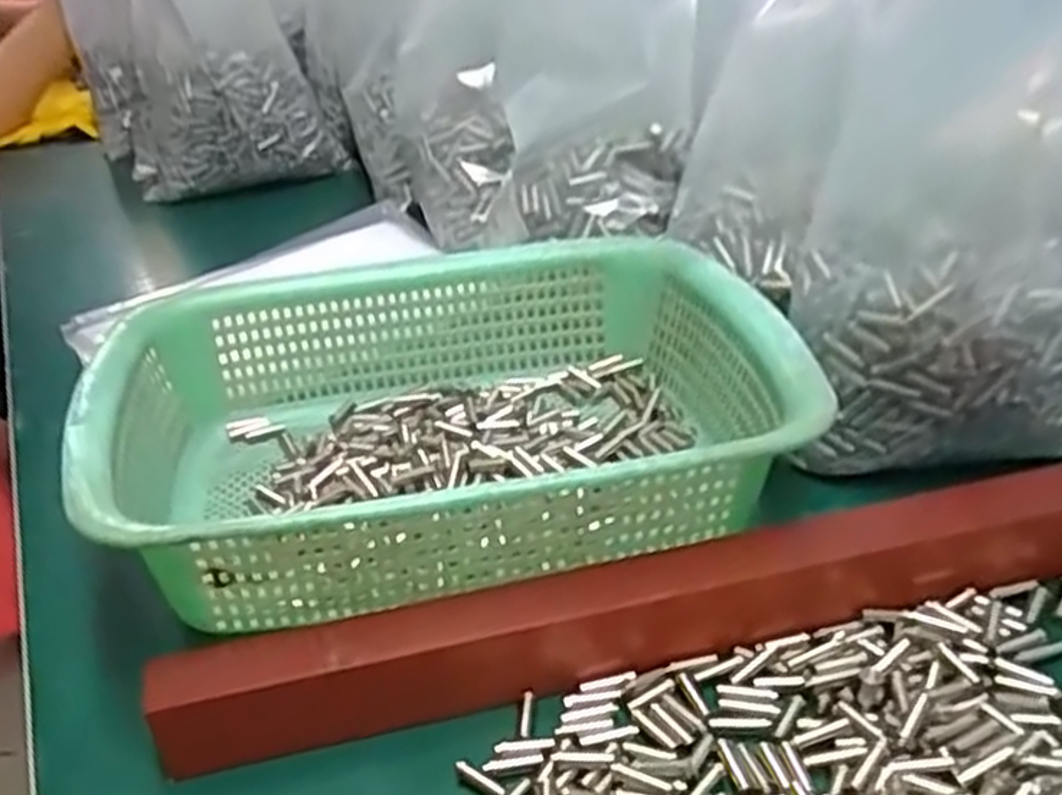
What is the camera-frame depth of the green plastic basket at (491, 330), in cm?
44.5
